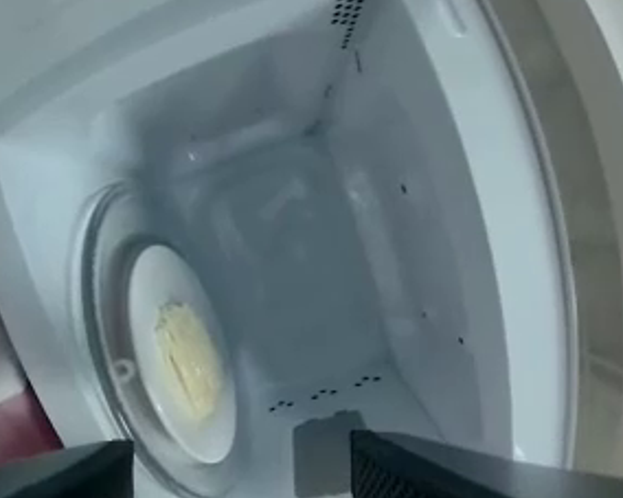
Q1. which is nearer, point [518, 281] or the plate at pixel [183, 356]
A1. point [518, 281]

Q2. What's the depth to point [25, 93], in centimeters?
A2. 9.2

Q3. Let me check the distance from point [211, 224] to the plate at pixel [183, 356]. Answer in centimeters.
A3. 20.0

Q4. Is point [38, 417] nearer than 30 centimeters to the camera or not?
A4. Yes

